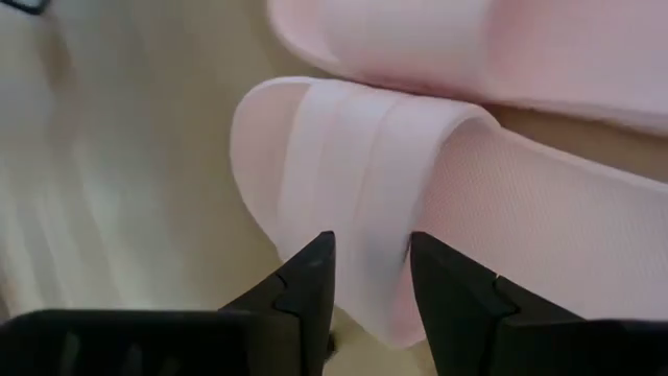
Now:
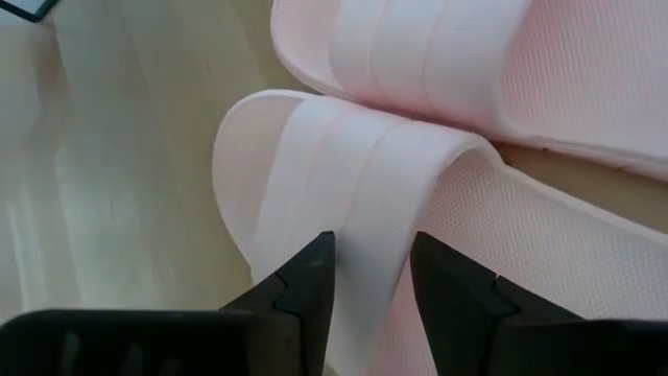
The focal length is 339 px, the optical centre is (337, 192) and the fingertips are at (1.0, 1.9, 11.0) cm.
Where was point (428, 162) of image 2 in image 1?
[427, 139]
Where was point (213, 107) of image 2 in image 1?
[221, 93]
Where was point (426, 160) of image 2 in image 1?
[425, 137]
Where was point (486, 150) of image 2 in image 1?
[483, 118]
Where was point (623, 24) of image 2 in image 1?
out of view
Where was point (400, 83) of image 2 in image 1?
[394, 57]
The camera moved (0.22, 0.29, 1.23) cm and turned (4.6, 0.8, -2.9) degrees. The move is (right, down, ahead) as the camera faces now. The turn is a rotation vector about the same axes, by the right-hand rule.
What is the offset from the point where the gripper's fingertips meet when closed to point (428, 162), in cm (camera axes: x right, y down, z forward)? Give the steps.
Same point in image 1: (427, 139)
Lens distortion: small, but the parallax is too slight for a reliable depth
Depth ≈ 10.3 cm
Right of the camera = (x − centre x) × depth ÷ focal length = (428 − 337) × 10.3 ÷ 339 = 2.8 cm
Down from the camera = (y − centre y) × depth ÷ focal length = (162 − 192) × 10.3 ÷ 339 = -0.9 cm
Offset = (right, down, depth) − fingertips = (2.8, -0.9, 10.3) − (1.0, 1.9, 11.0) = (1.8, -2.8, -0.7) cm
Would closing now pinch that exact spot? no
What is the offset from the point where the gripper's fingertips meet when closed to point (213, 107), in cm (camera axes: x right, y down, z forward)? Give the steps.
Same point in image 1: (221, 93)
Lens distortion: small
Corrected for the turn = (221, 93) rotated by (-4.6, -0.8, 2.9) degrees = (223, 116)
Parallax in x = 223 − 213 = 10 px
Pixels from centre = 223 − 337 = -114 px
Depth = (focal length × move right − pixels from centre × move ahead) ÷ parallax = (339 × 0.22 − (-114) × 1.23) ÷ 10 = (74.58 − (-140.22)) ÷ 10 = 214.8 ÷ 10 = 21.5 cm
Right of the camera = (x − centre x) × depth ÷ focal length = (213 − 337) × 21.5 ÷ 339 = -7.9 cm
Down from the camera = (y − centre y) × depth ÷ focal length = (107 − 192) × 21.5 ÷ 339 = -5.4 cm
Offset = (right, down, depth) − fingertips = (-7.9, -5.4, 21.5) − (1.0, 1.9, 11.0) = (-8.9, -7.3, 10.5) cm
Would closing now pinch that exact spot? no
